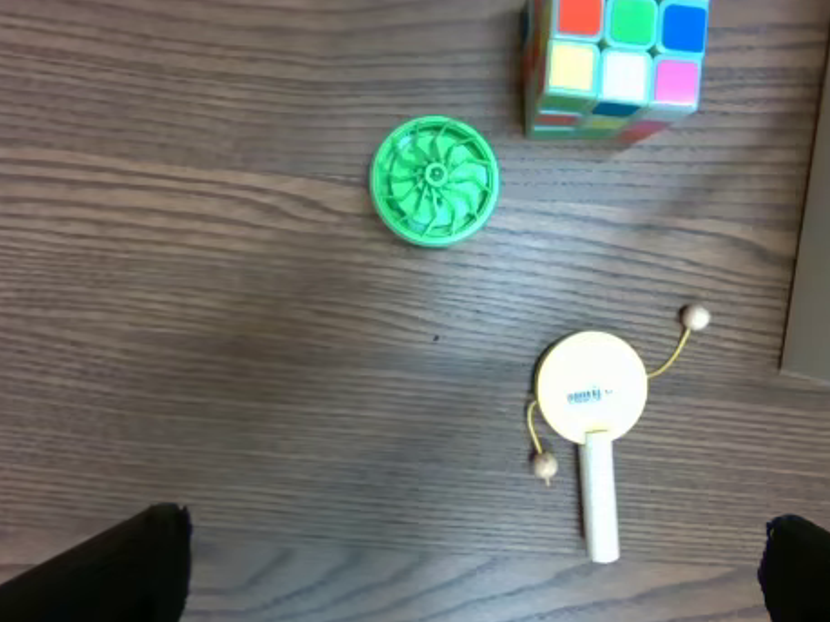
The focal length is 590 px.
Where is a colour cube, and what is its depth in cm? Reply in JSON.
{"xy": [620, 62], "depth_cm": 20.3}
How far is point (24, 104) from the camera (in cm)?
23.6
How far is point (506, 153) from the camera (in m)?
0.258
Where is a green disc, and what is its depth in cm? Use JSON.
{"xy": [435, 178], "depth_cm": 23.3}
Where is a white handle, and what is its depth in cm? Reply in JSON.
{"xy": [600, 499], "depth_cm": 26.1}
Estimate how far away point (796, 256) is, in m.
0.277
